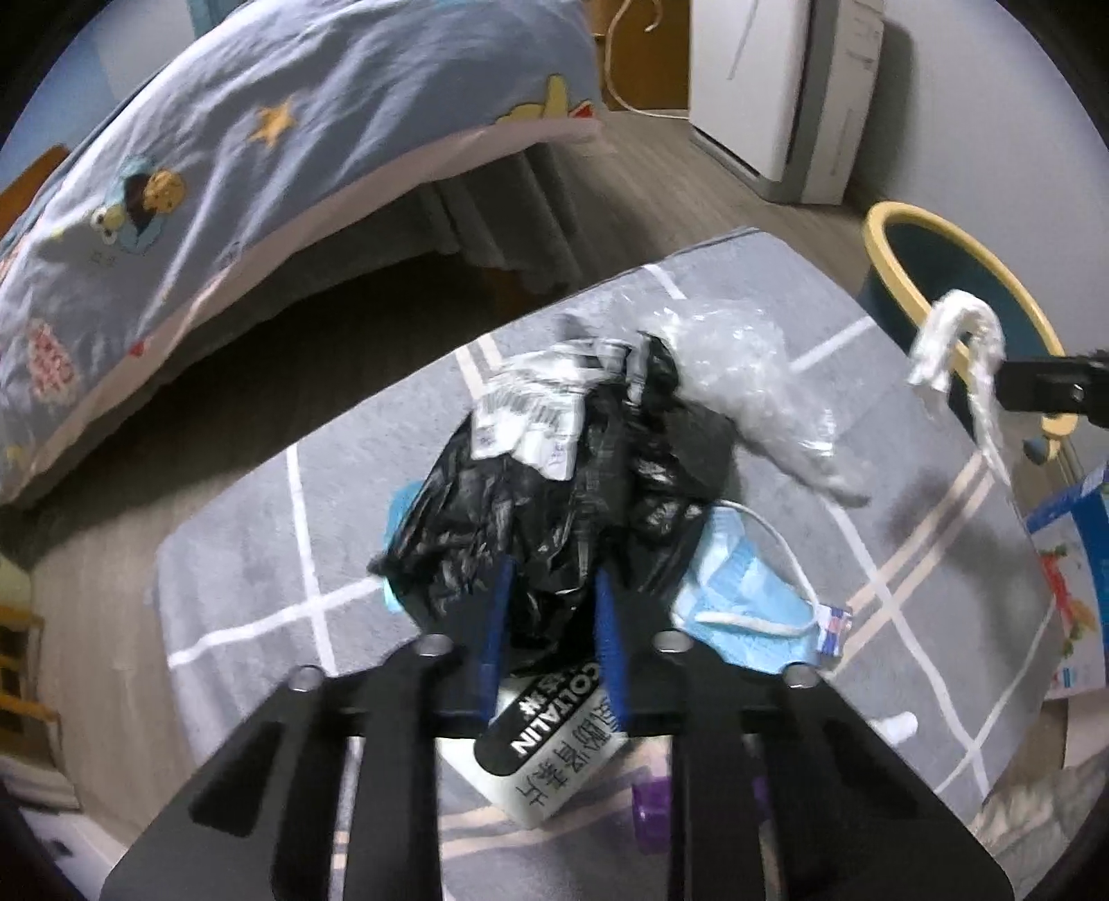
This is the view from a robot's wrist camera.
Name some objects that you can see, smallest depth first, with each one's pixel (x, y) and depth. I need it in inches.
1. blue face mask: [728, 599], 5.0 in
2. clear plastic bag: [732, 359], 6.9 in
3. blue face mask: [403, 499], 7.7 in

